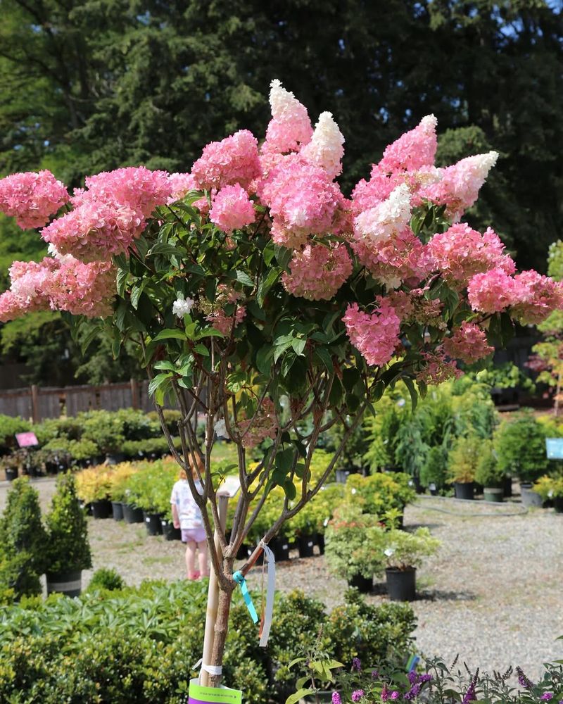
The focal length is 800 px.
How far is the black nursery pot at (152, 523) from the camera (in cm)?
960.9
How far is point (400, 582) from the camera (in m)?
6.473
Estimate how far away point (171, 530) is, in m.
9.297
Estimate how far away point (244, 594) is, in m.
2.584
